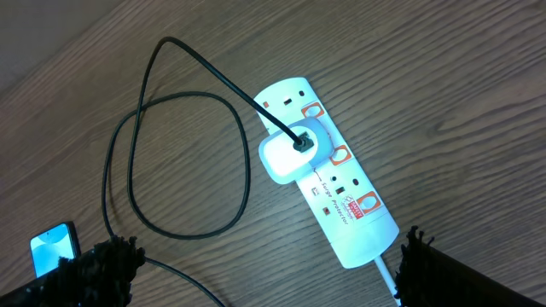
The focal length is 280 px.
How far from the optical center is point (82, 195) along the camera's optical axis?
0.392m

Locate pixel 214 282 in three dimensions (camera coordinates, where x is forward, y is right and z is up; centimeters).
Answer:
(32.6, -6.6, -15.4)

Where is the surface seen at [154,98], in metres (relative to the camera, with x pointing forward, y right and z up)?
(0.380, -0.159, 0.074)

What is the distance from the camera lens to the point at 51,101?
430mm

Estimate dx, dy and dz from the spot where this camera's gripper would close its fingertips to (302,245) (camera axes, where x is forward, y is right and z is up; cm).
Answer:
(21.1, 3.5, -6.8)

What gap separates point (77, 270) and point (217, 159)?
277 mm

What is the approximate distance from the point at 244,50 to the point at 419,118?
0.722 ft

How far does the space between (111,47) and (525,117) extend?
1.705ft

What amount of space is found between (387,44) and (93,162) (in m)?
0.416

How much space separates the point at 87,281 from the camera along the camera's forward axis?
70mm

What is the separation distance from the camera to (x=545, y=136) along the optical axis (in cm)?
25.9

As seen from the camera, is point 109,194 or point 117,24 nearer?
point 109,194

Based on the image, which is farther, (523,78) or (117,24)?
(117,24)

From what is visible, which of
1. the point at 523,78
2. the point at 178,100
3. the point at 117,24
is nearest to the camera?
the point at 523,78

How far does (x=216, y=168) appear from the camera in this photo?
1.124 ft

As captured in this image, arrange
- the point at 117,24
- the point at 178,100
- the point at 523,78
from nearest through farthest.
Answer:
the point at 523,78 < the point at 178,100 < the point at 117,24

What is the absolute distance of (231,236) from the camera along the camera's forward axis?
1.074ft

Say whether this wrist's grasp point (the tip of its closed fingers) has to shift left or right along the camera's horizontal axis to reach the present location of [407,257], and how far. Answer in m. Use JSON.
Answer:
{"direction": "right", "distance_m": 0.046}

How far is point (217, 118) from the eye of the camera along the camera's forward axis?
1.149 ft

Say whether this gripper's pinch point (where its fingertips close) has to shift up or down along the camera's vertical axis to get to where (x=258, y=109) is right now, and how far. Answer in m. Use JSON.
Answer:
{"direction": "up", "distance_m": 0.067}

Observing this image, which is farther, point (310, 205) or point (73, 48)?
point (73, 48)

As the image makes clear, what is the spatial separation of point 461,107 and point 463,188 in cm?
8.2

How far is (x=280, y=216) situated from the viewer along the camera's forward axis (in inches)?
12.42

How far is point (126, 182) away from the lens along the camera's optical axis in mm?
374

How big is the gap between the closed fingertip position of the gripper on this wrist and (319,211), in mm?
194

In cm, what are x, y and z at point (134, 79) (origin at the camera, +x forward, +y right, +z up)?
(39.2, -19.4, 10.3)

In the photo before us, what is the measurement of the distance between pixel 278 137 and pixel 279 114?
4.6cm
